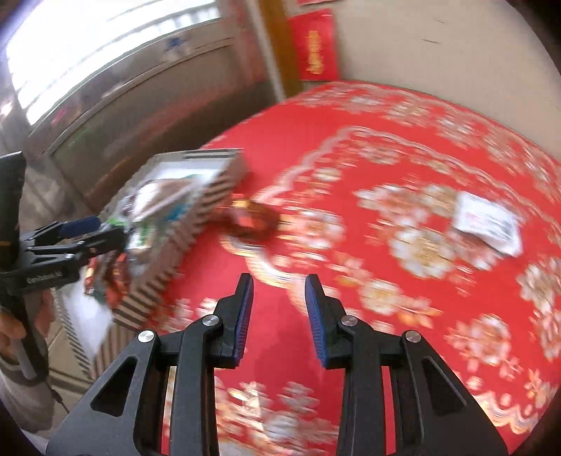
how far away is the red tablecloth at (385, 147) from the camera in this shot
=> 25.6 centimeters
Which is the more faraway one, the spot at pixel (293, 174) or the spot at pixel (206, 306)?
=> the spot at pixel (293, 174)
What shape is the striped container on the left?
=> Rectangular, with an open top
Which one is closer to the lens, the spot at pixel (299, 54) or the spot at pixel (193, 293), in this image?
=> the spot at pixel (193, 293)
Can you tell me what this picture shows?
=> A black gripper reaches over a red floral cloth on which a striped box of assorted items and a couple of small objects are resting.
How far is the spot at pixel (362, 217) from me, looking through this camera?
=> 19.5 centimeters
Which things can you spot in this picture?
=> There is a patterned cloth, a striped box filled with assorted items, a small white object, a small reddish-brown object, black gripper fingers and a black device at the left.
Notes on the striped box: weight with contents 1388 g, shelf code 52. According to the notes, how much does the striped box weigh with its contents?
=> The striped box weighs 1388 g with its contents.
